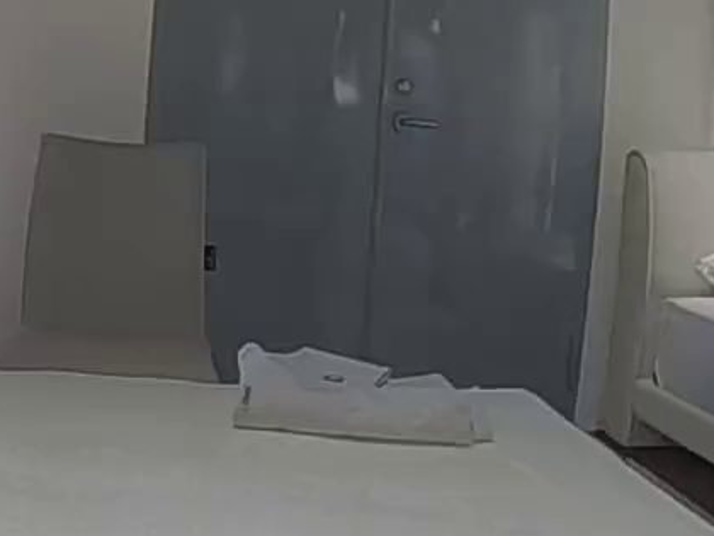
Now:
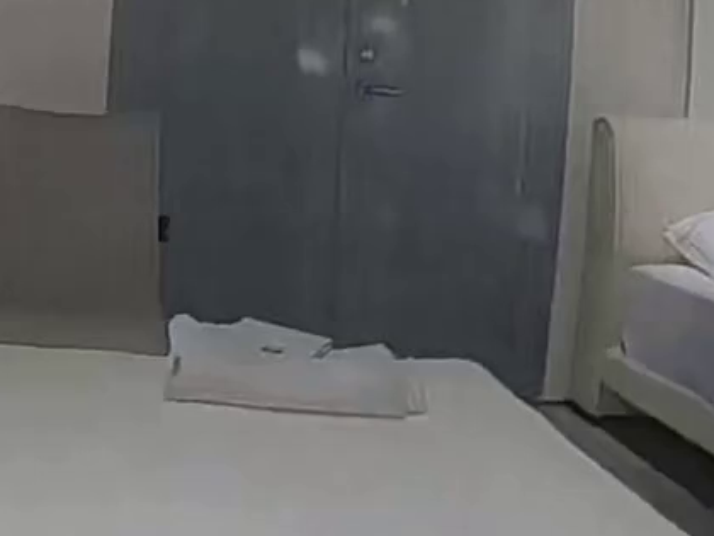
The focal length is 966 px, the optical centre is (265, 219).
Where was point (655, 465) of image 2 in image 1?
[688, 496]
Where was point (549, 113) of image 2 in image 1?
[582, 145]
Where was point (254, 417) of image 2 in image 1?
[324, 446]
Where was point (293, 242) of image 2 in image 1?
[329, 273]
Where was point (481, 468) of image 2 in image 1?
[553, 496]
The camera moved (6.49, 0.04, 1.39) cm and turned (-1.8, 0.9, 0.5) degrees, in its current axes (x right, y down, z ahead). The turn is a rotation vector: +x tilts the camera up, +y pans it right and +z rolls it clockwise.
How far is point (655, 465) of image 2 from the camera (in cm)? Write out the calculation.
Same point in image 1: (688, 496)
Lens distortion: too large to triangulate
Depth by eye ≈ 249.0 cm
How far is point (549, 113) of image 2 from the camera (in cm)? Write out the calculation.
Same point in image 1: (582, 145)
Lens distortion: too large to triangulate
Depth by eye ≈ 302.2 cm
